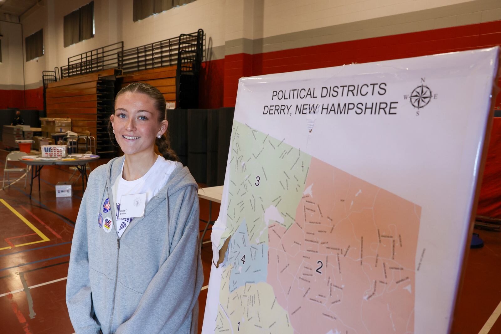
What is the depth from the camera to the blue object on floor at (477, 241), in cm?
423.0
